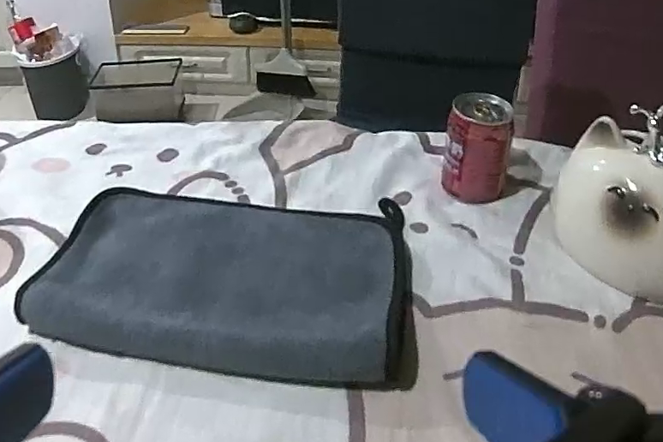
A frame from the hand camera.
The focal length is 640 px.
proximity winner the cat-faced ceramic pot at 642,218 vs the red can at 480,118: The cat-faced ceramic pot.
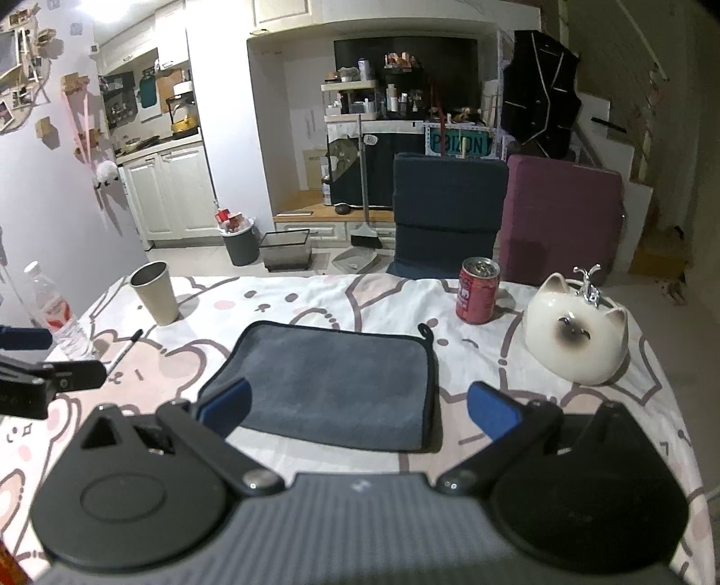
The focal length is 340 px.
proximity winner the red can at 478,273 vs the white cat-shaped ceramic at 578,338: The white cat-shaped ceramic.
